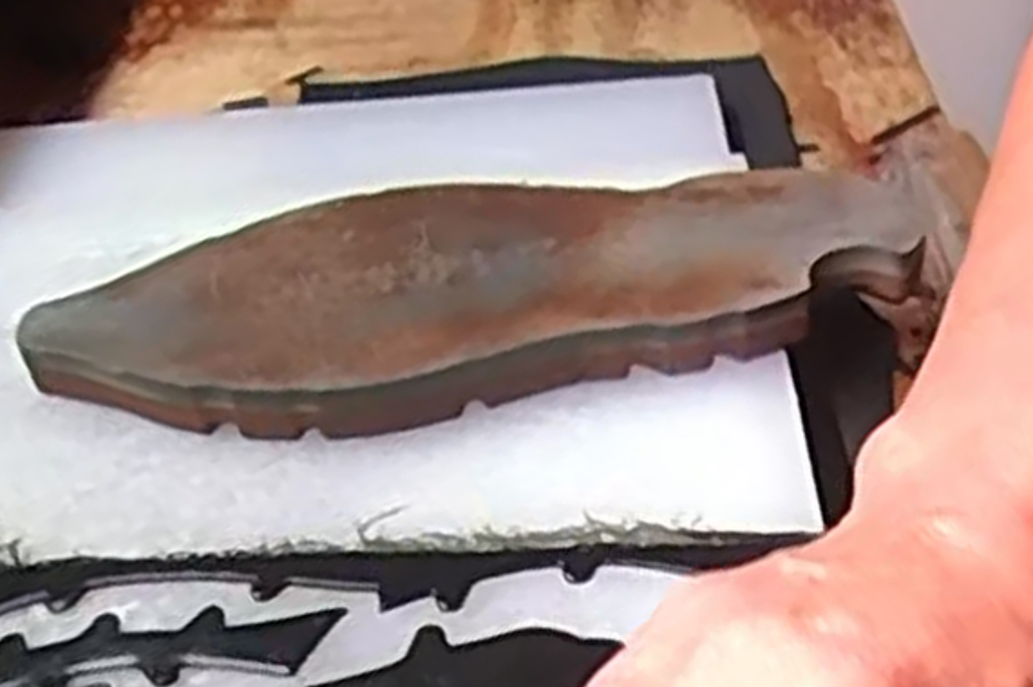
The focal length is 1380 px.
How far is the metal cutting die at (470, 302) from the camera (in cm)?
47.2
